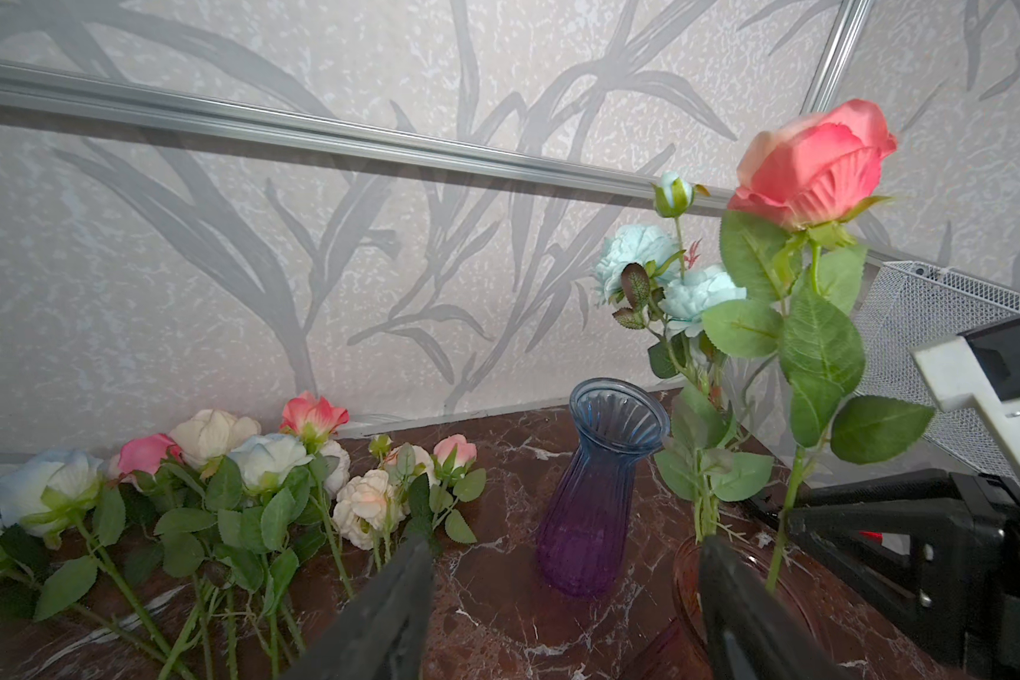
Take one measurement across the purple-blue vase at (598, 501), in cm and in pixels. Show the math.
Real size: about 22.9 cm
Endpoints: (576, 595), (627, 382)
Size in the image = sqrt((627 - 576)^2 + (595 - 382)^2) = 219 px
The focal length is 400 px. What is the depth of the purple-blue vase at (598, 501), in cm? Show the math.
Depth = focal length * real size / size in the image = 400 * 22.9 / 219 = 41.8 cm
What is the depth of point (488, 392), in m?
0.714
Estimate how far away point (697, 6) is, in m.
0.564
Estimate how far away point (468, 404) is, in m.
0.705
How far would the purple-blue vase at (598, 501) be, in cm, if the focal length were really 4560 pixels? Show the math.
Depth = focal length * real size / size in the image = 4560 * 22.9 / 219 = 476.8 cm
